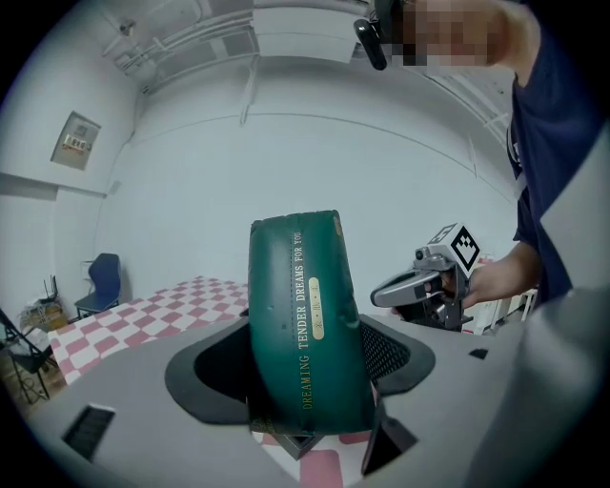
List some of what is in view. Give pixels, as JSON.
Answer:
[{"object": "blue chair", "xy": [101, 282]}]

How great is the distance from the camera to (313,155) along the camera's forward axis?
3.167 feet

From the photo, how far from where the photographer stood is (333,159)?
96.8cm

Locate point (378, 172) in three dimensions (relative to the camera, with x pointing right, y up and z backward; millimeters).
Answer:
(575, 564, -977)

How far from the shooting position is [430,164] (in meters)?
0.986

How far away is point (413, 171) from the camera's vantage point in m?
0.984

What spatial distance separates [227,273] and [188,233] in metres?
0.465

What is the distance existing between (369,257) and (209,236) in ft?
3.947

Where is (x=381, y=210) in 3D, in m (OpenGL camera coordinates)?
(0.575, 0.257, -0.985)

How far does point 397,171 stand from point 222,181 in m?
1.392

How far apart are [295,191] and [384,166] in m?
0.740

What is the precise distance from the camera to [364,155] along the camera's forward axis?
3.188ft

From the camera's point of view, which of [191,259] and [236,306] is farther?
[191,259]

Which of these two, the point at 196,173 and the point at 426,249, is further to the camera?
the point at 196,173

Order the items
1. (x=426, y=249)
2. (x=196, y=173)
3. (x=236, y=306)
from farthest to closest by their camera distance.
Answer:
(x=196, y=173)
(x=236, y=306)
(x=426, y=249)

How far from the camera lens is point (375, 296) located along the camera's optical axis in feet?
0.641

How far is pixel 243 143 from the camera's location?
0.953 meters

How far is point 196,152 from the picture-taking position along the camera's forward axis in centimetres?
94.6
